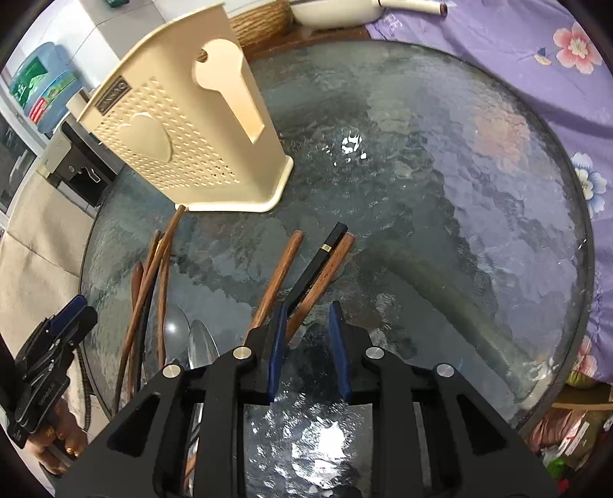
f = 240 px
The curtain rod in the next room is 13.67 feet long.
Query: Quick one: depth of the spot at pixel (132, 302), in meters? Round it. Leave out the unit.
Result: 0.18
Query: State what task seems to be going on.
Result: Picking up chopsticks and utensils
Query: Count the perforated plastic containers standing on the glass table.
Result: There is one perforated plastic container.
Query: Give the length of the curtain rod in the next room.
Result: 13.67 feet
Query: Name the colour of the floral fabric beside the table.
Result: The floral fabric is mostly purple.
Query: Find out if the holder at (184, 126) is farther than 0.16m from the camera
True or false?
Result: false
